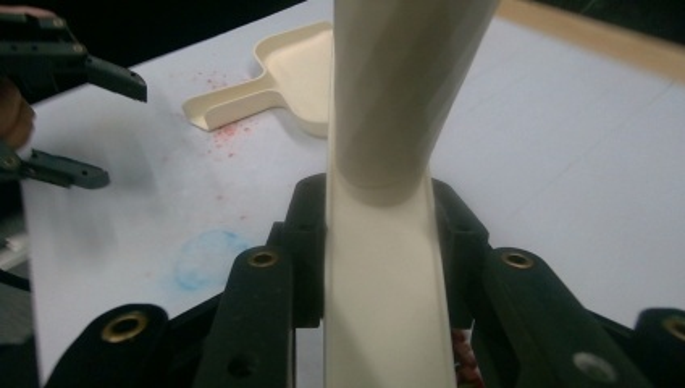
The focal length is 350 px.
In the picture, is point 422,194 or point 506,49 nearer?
point 422,194

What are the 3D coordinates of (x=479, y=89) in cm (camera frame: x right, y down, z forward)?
(12.4, -9.4, 31.5)

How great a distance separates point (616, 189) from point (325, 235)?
23.8 cm

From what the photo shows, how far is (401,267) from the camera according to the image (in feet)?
0.272

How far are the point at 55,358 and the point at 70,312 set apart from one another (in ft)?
0.087

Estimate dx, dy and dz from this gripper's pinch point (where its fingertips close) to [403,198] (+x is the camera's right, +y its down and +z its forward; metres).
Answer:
(0.007, -0.005, -0.019)

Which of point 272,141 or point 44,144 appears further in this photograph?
point 44,144

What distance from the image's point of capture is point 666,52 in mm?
352

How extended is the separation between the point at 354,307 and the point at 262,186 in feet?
0.654

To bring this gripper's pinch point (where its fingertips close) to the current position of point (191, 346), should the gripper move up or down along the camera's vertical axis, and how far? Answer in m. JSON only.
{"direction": "down", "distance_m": 0.022}

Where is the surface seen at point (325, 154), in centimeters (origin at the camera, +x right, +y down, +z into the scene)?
(-1.3, -3.1, 28.0)

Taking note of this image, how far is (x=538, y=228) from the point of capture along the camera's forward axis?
0.720 feet

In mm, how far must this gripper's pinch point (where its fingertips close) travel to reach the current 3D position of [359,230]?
24

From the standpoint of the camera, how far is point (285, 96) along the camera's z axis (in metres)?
0.303

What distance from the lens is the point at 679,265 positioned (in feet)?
0.643

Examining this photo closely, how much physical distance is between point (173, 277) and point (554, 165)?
0.272m

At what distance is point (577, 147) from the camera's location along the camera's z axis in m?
0.260

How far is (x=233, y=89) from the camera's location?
31.9cm

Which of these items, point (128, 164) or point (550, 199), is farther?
point (128, 164)

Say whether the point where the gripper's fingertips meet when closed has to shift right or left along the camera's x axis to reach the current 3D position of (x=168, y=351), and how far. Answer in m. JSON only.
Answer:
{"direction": "left", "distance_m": 0.039}

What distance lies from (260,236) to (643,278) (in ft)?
0.743

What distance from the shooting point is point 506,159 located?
260 mm

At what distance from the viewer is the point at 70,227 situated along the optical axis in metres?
0.258

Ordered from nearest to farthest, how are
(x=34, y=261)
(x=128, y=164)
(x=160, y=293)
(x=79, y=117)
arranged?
(x=160, y=293)
(x=34, y=261)
(x=128, y=164)
(x=79, y=117)

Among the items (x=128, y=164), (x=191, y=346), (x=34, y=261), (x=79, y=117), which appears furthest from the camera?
(x=79, y=117)

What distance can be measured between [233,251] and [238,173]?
7.1 cm

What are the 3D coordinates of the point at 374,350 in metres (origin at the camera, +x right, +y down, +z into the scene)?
(0.007, 0.033, 0.073)
